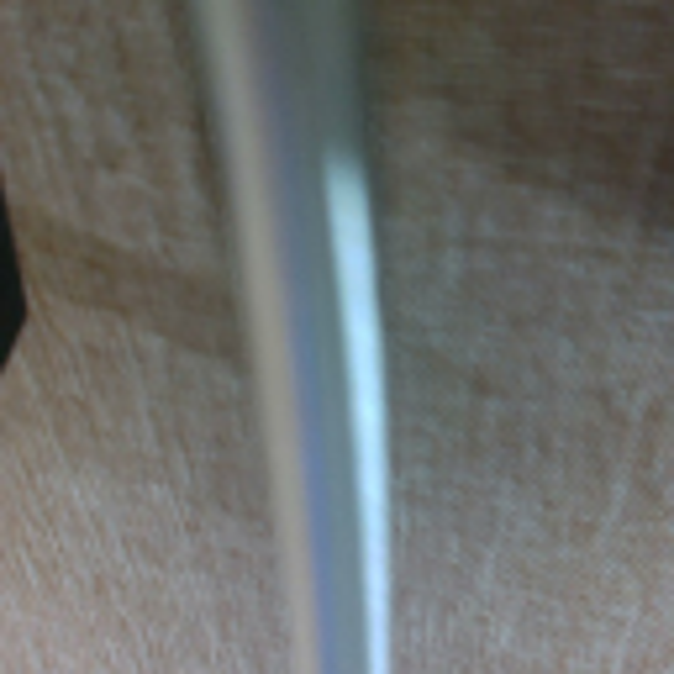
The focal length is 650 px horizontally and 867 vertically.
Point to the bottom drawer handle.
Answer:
[323, 344]

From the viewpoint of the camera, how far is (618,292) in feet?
0.287

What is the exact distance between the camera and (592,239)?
84mm

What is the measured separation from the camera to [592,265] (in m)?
0.086

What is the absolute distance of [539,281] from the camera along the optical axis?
8.9cm

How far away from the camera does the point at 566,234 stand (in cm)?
8.5
